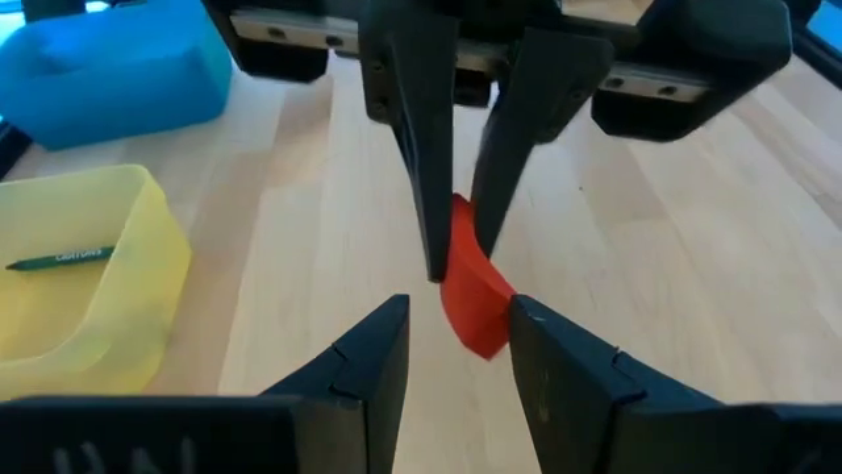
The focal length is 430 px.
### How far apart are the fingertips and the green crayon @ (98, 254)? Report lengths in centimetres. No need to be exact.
About 31 cm

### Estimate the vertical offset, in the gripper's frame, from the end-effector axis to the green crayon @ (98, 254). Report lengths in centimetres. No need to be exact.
Down by 5 cm

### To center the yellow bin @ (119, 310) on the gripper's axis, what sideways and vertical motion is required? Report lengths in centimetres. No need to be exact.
Left by 16 cm, down by 5 cm

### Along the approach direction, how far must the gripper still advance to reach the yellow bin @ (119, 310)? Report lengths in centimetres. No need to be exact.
About 9 cm

